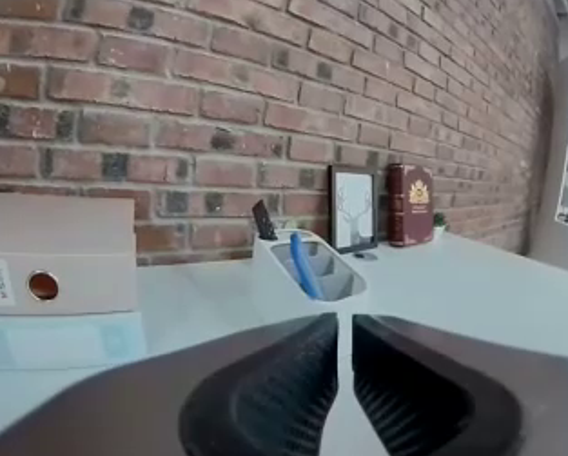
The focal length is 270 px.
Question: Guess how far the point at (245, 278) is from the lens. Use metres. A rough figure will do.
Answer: 0.49 metres

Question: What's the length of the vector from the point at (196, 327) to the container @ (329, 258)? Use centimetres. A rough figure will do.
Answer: 20 centimetres

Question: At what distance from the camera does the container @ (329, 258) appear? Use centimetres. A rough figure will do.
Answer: 38 centimetres

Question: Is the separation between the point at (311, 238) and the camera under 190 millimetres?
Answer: no

